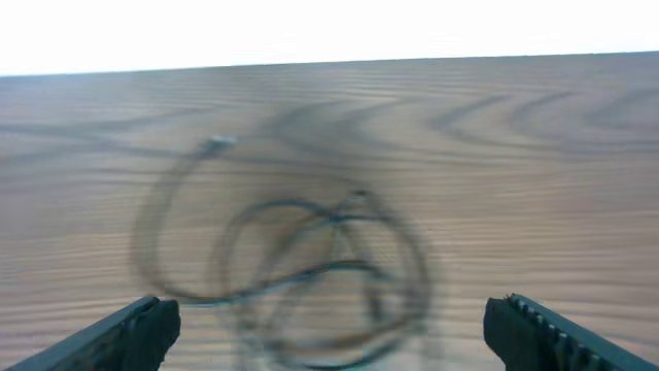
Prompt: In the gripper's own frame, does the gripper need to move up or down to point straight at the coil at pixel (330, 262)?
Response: down

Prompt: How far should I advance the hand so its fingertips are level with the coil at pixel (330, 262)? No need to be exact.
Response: approximately 7 inches

